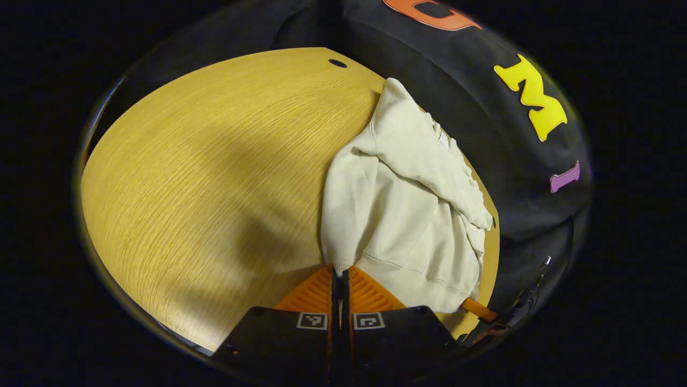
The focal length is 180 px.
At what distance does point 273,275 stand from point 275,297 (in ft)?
0.07

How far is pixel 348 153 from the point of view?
0.17 metres

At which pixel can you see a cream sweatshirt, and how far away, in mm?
[408,215], 176 mm

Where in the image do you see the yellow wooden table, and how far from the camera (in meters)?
(204, 183), 0.101 meters

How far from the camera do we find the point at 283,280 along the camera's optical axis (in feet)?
0.36

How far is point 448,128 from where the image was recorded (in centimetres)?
46.2

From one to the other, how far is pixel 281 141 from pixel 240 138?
0.133 ft

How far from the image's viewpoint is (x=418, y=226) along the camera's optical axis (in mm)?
173

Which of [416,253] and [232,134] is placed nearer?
[232,134]

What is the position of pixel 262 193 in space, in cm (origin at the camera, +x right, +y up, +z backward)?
(-6.2, 0.3, -12.4)

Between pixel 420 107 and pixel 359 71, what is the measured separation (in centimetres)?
23.4

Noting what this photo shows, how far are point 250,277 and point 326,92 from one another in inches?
10.80

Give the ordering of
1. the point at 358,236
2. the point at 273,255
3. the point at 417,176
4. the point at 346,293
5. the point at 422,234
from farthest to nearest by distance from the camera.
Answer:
the point at 417,176 > the point at 422,234 > the point at 358,236 > the point at 273,255 > the point at 346,293

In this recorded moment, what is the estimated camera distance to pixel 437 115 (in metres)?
0.44

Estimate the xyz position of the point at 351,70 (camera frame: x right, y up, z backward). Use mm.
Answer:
(22, 351, -310)

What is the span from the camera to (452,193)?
226 mm

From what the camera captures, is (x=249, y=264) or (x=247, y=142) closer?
(x=249, y=264)

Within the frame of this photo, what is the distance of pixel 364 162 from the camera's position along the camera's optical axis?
175 millimetres

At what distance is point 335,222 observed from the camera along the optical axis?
13.6 centimetres
